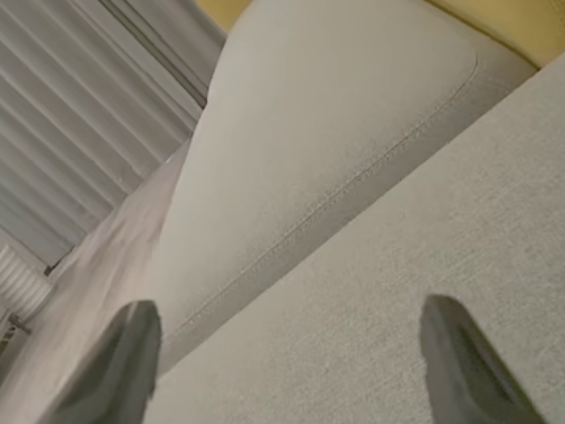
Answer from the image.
- Please determine how far apart pixel (131, 5) and pixel (19, 276) are. (Unit: meters) Roughly is fine.
- 1.6m
- Tell me which of pixel (91, 227) and pixel (19, 276) sits nearer to the lens.
- pixel (19, 276)
- what is distance of pixel (1, 263) to the camera
(Unit: meters) Roughly is fine.
- 3.5m
- quick q: pixel (131, 5) farther from cam than pixel (530, 370)?
- yes
- What depth would a depth sensor at the camera report for pixel (9, 221) (meters)? Roughly is fine.
- 4.3m
- How distant is pixel (530, 370) from pixel (75, 196) (meters)? Roughly is fine.
- 4.2m
- Tell me the distance between pixel (9, 221) and pixel (1, 263). (Unit: meters) Roughly is fine.
- 0.8m
